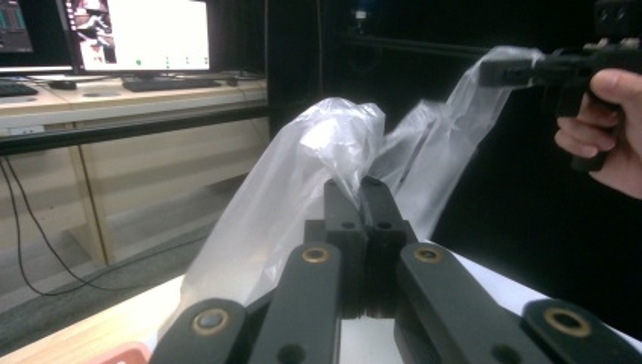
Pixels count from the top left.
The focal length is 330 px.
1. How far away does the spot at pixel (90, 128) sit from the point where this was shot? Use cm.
93.5 cm from the camera.
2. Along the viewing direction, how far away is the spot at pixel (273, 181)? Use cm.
It's roughly 15.4 cm from the lens.
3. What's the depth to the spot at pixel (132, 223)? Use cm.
170.4 cm, roughly.
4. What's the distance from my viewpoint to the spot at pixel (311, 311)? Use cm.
I'd estimate 5.6 cm.
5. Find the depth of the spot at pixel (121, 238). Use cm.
It's roughly 159.9 cm from the lens.
